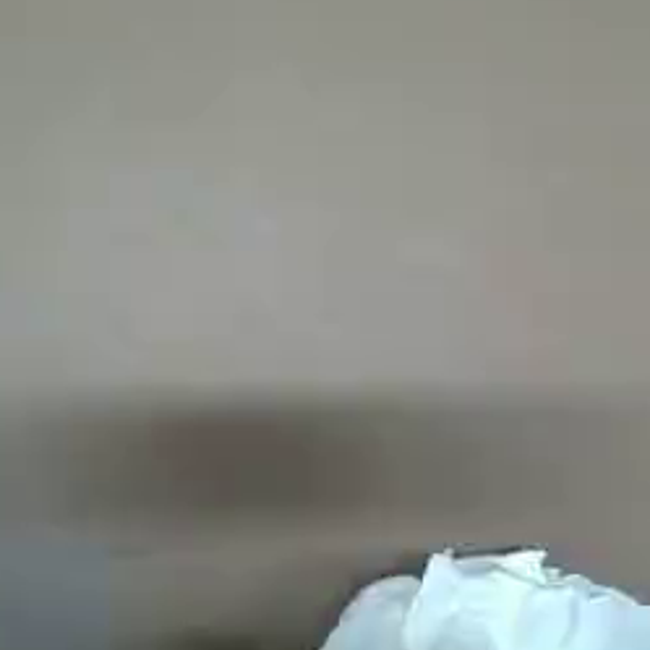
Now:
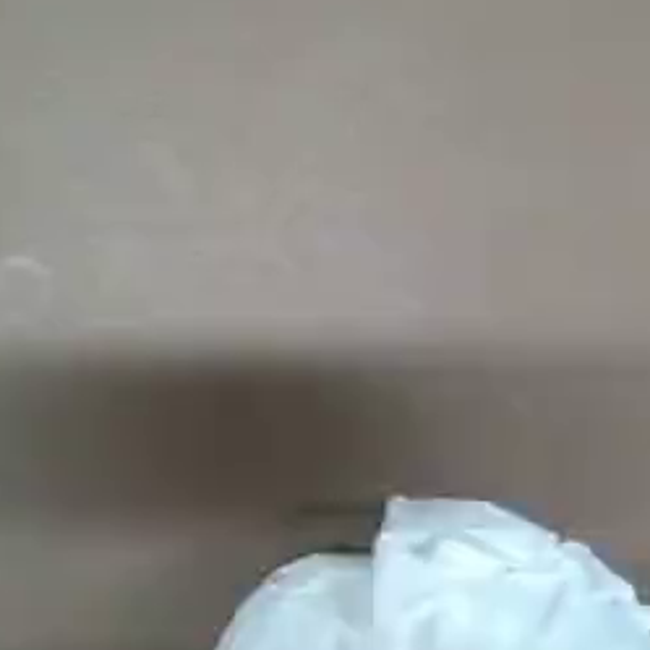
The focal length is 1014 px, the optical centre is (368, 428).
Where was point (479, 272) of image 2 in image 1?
[526, 388]
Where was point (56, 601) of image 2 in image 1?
[226, 605]
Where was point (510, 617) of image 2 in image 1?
[543, 626]
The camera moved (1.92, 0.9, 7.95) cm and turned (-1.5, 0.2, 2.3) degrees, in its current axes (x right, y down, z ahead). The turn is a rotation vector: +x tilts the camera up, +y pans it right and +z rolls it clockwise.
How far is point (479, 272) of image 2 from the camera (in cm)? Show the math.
In image 1: (526, 388)
Lens distortion: small
Corrected for the turn = (526, 388) rotated by (1.5, -0.2, -2.3) degrees = (520, 355)
Shift in y = 355 - 272 = 83 px
Pixels from centre = 355 - 428 = -73 px
Depth = (focal length × move down - pixels from centre × move ahead) / shift = (1014 × 0.9 - (-73) × 7.95) / 83 = (912.6 - (-580.35)) / 83 = 1492.95 / 83 = 18.0 cm
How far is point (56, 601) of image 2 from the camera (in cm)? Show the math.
In image 1: (226, 605)
Lens distortion: small
Corrected for the turn = (226, 605) rotated by (1.5, -0.2, -2.3) degrees = (230, 583)
Shift in x = 230 - 56 = 174 px
Pixels from centre = 230 - 368 = -138 px
Depth = (focal length × move right - pixels from centre × move ahead) / shift = (1014 × 1.92 - (-138) × 7.95) / 174 = (1946.88 - (-1097.1)) / 174 = 3043.98 / 174 = 17.5 cm
